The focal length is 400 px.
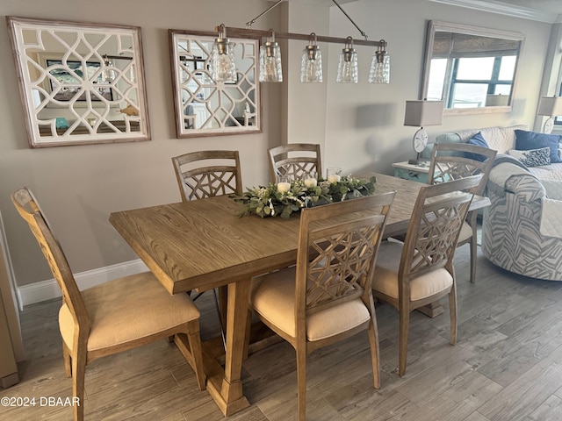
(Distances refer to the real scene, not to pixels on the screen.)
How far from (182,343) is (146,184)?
4.23 feet

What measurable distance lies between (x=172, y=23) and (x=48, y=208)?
1529mm

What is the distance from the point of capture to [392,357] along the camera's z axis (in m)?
2.24

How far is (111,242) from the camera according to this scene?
2967 millimetres

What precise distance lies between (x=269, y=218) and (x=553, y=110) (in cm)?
532

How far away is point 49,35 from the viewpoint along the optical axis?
2.40 meters

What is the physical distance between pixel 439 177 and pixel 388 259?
4.01 feet

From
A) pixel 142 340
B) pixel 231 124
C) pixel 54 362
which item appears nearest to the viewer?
pixel 142 340

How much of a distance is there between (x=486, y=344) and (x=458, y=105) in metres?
3.55

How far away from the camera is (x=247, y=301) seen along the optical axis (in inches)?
69.0

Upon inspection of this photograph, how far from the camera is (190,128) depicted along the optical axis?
9.89ft

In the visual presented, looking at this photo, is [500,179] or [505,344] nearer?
[505,344]

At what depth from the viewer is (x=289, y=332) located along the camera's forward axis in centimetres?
172

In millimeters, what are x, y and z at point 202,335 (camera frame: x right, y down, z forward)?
(-483, 770, 2436)

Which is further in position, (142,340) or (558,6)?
(558,6)

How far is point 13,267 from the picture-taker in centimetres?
265

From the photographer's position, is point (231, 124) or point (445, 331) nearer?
point (445, 331)

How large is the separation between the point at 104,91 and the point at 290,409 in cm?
227

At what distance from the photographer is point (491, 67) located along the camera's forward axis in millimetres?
5266

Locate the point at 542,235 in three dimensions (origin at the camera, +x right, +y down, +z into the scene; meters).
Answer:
(1.90, 0.18, 2.88)

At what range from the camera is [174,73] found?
2.83m

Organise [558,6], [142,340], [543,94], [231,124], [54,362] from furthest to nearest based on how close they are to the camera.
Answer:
[543,94]
[558,6]
[231,124]
[54,362]
[142,340]

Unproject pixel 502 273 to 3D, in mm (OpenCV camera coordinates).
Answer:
(1813, 513, 3236)
